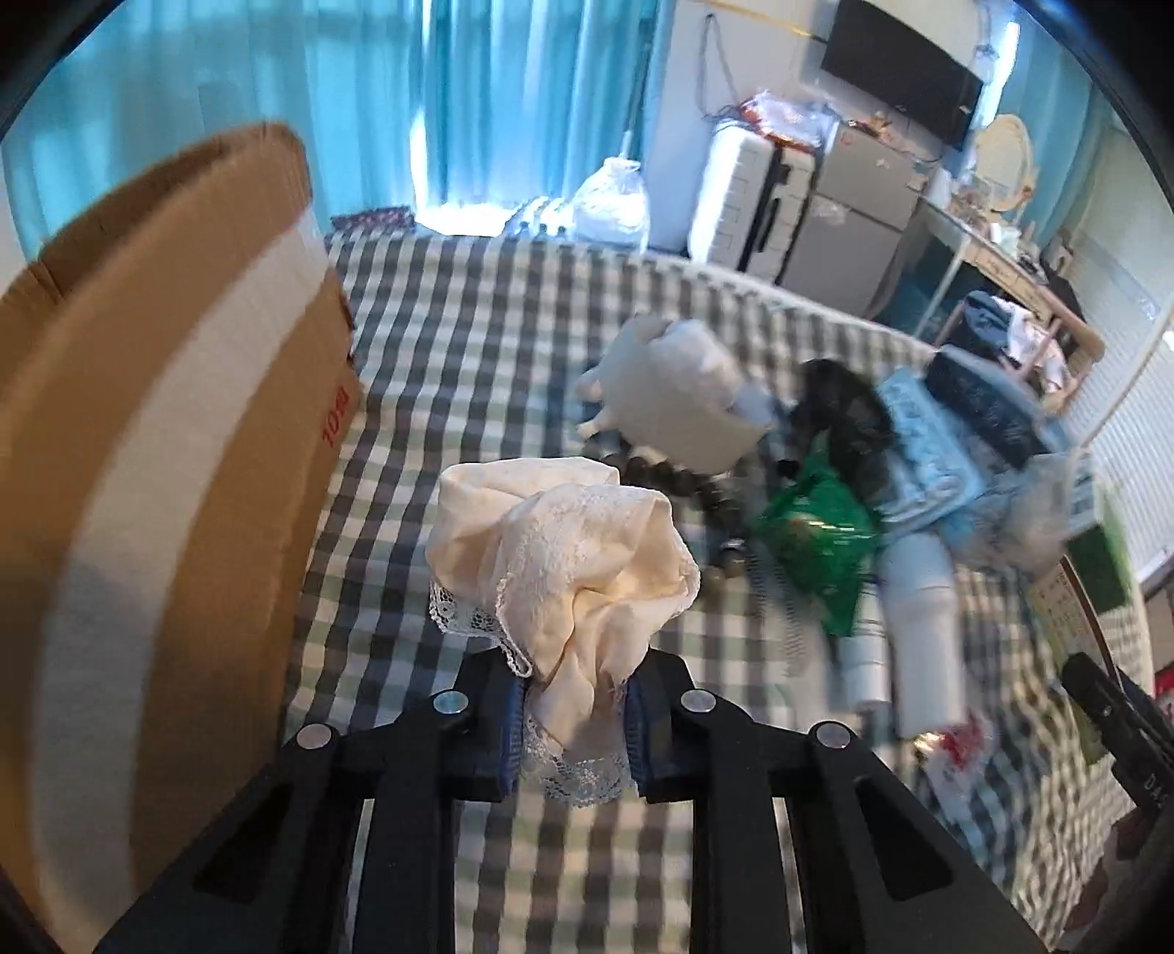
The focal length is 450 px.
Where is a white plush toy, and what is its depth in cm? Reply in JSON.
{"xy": [676, 404], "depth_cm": 16.6}
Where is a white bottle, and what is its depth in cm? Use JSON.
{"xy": [925, 632], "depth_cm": 14.3}
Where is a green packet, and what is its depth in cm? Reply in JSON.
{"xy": [815, 544], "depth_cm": 15.4}
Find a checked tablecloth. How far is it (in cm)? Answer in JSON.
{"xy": [478, 368], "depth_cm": 22.2}
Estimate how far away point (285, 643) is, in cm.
14.0
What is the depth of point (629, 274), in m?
0.247
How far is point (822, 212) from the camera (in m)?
1.056
